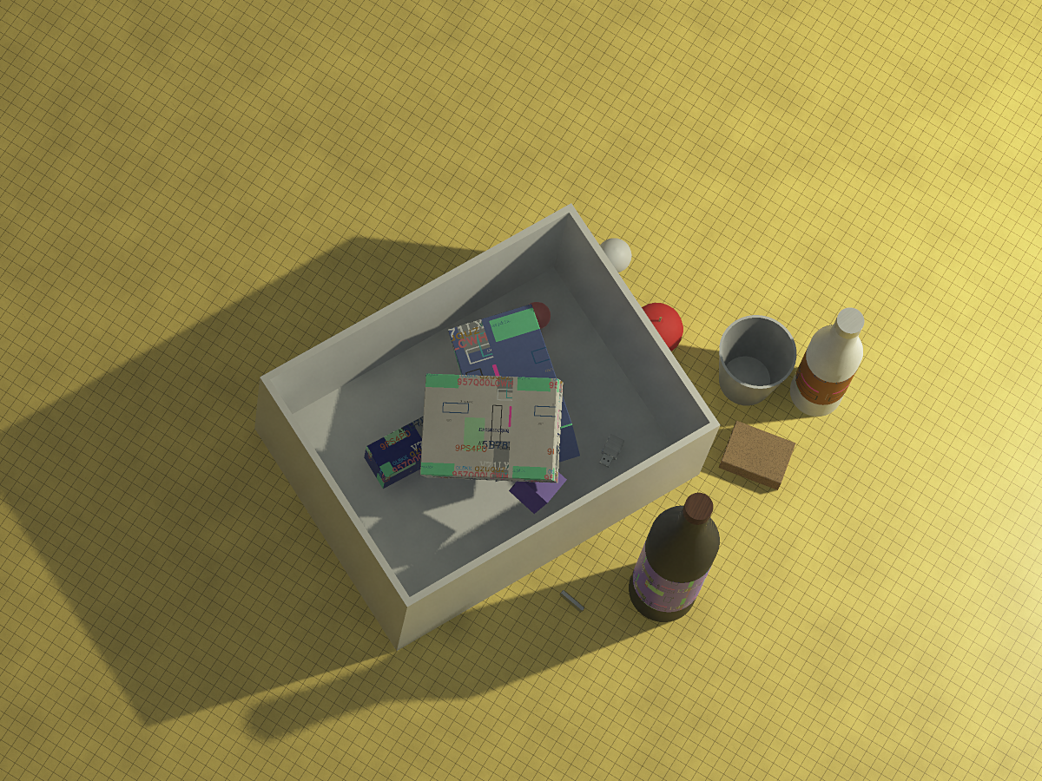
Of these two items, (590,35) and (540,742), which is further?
(590,35)

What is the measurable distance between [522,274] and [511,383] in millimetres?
245

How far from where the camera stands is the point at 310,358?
444.8cm

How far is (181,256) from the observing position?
464.8 centimetres

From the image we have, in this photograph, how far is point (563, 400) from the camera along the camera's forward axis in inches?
176.54

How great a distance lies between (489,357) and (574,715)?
1.326ft

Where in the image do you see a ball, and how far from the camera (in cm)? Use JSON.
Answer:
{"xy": [617, 252], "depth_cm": 465.7}

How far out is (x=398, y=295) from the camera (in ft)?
15.280

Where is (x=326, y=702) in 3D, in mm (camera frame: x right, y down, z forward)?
(-211, 340, 4491)

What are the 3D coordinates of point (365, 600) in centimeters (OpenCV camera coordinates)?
(-17.1, 23.2, 453.1)

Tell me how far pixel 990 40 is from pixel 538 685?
0.959 meters

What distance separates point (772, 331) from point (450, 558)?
0.441 m

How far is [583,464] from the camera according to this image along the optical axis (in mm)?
4607

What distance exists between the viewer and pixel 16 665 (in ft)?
14.673

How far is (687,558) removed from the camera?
14.323 feet

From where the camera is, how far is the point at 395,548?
455.4 cm
